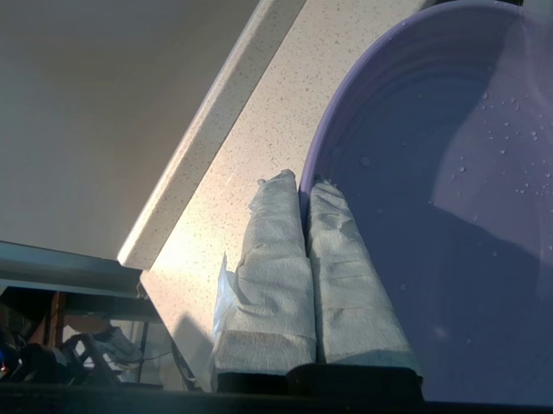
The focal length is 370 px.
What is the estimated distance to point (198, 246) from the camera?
437mm

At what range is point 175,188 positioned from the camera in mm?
453

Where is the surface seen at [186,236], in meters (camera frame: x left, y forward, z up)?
(0.112, 0.454, -0.036)

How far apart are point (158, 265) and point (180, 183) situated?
11.0cm

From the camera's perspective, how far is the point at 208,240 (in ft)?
1.41

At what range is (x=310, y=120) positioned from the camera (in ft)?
1.24

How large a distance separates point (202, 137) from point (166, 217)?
11.0cm

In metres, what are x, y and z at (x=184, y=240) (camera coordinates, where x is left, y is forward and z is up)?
(0.114, 0.454, -0.041)

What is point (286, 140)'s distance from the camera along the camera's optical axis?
1.290 feet

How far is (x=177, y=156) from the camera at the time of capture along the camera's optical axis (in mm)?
443

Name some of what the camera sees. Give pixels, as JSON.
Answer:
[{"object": "plate", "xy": [469, 190]}]

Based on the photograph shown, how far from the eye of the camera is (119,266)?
1.571ft

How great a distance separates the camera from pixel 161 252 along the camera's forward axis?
18.62 inches
